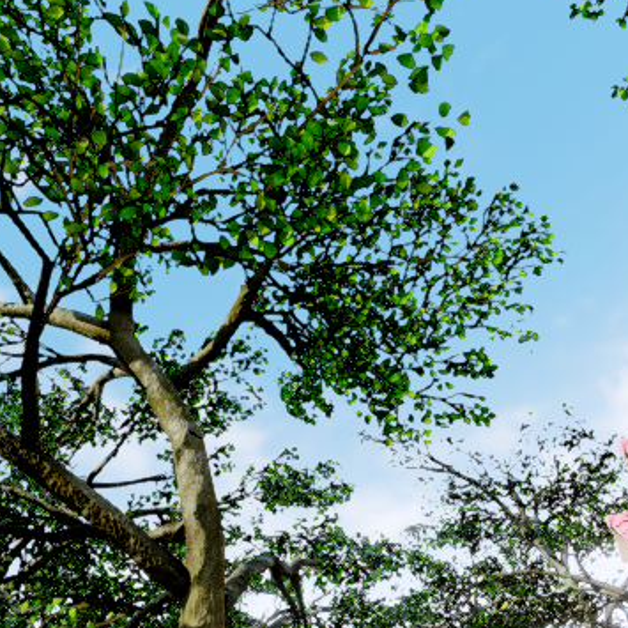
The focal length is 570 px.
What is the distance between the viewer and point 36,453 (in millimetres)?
5160

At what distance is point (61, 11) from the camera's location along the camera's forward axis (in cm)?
385

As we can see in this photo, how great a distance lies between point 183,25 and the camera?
3.93 metres

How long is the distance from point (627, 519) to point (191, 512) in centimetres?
1420

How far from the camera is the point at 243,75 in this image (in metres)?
3.68

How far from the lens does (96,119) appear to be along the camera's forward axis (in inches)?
164

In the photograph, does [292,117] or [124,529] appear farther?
[292,117]

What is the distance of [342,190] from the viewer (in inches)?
163

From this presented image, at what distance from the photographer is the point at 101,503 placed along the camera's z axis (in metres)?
5.13

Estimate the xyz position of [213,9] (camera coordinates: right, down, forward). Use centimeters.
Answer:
(-71, -200, 415)

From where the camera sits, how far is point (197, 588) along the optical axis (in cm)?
483

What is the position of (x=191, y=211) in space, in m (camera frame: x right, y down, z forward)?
(-0.89, -0.70, 4.16)

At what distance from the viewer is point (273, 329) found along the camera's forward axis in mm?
7960

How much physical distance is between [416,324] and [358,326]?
2.63 feet

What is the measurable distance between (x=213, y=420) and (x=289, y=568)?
622 centimetres

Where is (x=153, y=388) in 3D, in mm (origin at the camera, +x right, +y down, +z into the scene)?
(-1917, 910, 6501)

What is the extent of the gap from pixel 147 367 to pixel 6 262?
3.45 meters

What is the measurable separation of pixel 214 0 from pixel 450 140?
494 cm

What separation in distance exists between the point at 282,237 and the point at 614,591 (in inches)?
981
